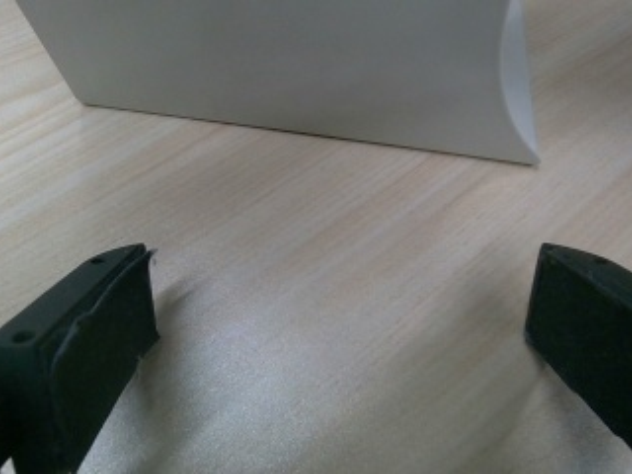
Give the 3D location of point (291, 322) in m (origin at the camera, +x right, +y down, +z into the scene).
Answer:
(-0.006, 0.021, 0.103)

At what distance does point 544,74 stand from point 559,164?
0.039 metres

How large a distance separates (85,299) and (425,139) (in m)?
0.098

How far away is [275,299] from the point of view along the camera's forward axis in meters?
0.106

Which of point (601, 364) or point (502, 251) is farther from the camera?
point (502, 251)

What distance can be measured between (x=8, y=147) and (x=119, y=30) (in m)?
0.052

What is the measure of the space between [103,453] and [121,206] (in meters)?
0.062

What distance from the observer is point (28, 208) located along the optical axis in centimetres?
11.5

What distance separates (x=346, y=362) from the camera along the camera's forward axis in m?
0.099

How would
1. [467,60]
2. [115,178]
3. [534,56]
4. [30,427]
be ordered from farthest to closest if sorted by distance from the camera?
1. [534,56]
2. [115,178]
3. [467,60]
4. [30,427]

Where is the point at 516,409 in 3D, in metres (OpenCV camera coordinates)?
(0.044, 0.038, 0.096)

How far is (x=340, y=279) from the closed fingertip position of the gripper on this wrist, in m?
0.006

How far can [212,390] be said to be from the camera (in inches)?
3.74

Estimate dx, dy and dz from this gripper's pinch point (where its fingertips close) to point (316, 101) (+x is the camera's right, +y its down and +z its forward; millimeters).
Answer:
(-4, -45, 5)

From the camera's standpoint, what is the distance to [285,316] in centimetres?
10.4

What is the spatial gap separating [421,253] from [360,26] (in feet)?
0.189

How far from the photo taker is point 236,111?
0.127 metres

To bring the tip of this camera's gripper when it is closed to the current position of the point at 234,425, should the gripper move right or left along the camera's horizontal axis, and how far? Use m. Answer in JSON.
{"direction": "left", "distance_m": 0.022}

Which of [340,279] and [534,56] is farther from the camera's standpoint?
[534,56]

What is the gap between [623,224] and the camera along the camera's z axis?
12.1cm

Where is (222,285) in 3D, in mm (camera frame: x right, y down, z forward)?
(-24, 12, 107)

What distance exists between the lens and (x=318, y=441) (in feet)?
0.299

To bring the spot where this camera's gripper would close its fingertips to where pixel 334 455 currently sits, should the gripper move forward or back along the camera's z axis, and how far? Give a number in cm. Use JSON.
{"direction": "back", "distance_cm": 2.4}

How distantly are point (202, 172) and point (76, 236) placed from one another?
0.125 feet

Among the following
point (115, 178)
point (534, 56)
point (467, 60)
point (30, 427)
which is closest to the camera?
point (30, 427)

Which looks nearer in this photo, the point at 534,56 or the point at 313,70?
the point at 313,70

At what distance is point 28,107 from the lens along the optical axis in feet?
0.434
